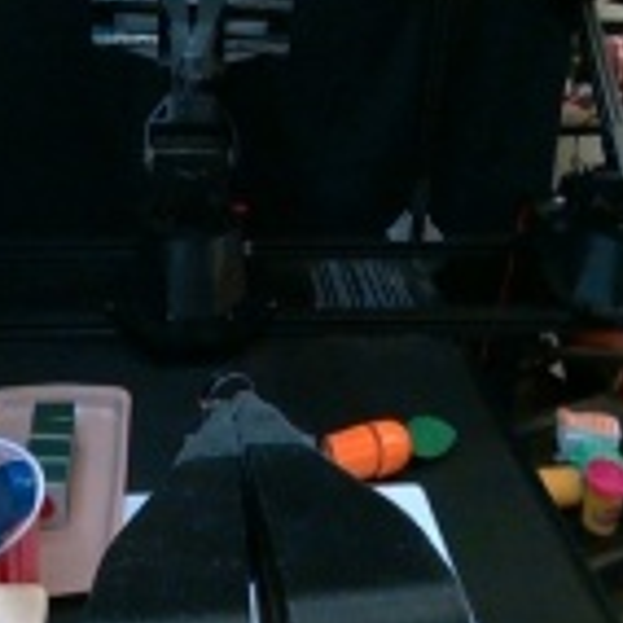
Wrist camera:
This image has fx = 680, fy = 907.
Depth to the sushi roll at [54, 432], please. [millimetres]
569 millimetres
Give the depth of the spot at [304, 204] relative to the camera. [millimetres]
947 millimetres
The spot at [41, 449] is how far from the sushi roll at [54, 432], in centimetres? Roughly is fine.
2 centimetres
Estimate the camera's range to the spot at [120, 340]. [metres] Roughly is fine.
0.75 metres
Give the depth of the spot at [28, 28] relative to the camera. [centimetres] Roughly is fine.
81 centimetres
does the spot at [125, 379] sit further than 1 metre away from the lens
no
